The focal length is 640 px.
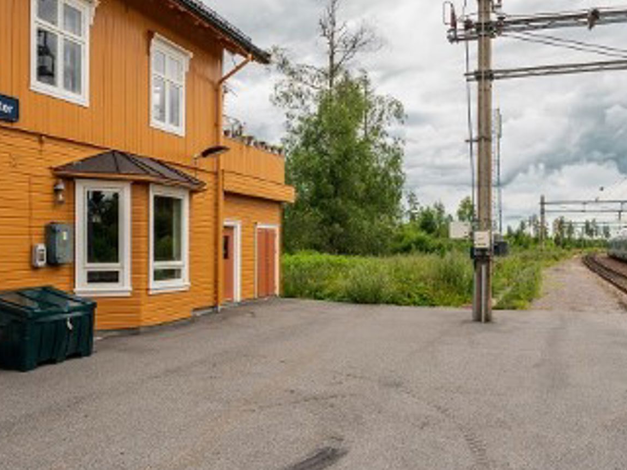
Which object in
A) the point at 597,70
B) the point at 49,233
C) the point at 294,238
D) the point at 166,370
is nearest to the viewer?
the point at 166,370

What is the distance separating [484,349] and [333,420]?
15.2 ft

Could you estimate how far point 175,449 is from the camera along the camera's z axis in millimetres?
5398

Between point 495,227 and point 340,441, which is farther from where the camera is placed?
point 495,227

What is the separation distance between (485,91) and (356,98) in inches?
886

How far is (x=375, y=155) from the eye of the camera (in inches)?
1459

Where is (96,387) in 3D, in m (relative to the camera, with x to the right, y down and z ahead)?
(-2.45, 1.72, 7.54)

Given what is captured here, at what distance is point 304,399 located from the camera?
275 inches

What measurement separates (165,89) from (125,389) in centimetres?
756

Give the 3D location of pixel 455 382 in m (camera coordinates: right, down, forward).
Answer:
(1.74, 1.80, 7.82)

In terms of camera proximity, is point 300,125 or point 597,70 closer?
point 597,70

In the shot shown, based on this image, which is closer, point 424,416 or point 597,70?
point 424,416

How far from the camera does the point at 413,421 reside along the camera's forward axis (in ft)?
20.3

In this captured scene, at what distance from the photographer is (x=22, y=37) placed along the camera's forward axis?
382 inches

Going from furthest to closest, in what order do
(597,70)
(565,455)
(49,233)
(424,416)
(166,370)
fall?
1. (597,70)
2. (49,233)
3. (166,370)
4. (424,416)
5. (565,455)

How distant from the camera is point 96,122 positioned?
1124cm

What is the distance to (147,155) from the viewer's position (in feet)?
41.4

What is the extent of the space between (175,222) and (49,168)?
108 inches

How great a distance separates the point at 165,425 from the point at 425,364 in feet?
13.3

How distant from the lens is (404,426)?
6023 millimetres

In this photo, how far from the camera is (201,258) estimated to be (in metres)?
14.3

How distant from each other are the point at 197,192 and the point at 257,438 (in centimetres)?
848

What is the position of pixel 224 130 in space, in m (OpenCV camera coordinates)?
(-2.15, -2.54, 15.70)
